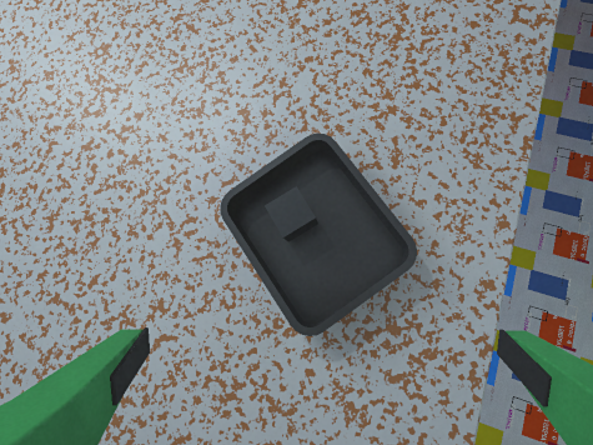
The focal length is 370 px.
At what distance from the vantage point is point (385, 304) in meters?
0.325

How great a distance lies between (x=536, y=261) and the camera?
107.0cm

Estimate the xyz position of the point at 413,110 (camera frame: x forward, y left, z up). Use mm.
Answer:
(350, -113, 108)

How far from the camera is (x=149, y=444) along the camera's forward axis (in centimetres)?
33.1

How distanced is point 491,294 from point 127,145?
1.215 feet

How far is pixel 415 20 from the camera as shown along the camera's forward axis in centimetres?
36.5

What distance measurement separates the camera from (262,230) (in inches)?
13.61

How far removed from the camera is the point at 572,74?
1.142 metres

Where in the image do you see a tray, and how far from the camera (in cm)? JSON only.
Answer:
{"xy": [326, 249], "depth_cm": 33.6}

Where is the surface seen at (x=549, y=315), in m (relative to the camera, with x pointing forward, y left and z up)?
(1.045, -0.695, -0.251)

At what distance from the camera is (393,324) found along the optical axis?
32.2cm

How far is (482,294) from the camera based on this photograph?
1.040ft
